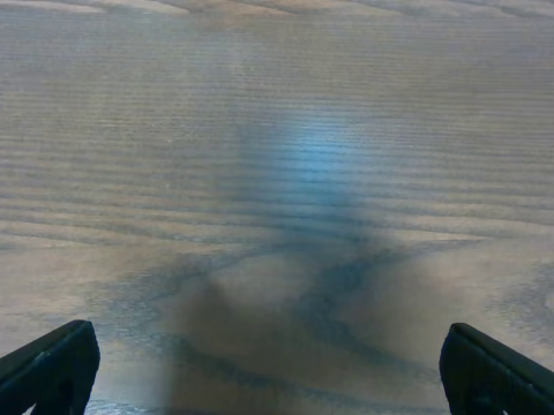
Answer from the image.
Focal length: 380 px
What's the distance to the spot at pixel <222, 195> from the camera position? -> 8.2 in
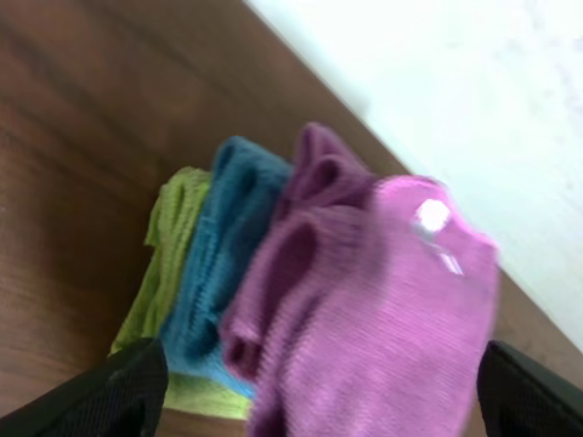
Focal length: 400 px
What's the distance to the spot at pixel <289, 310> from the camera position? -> 5.6 in
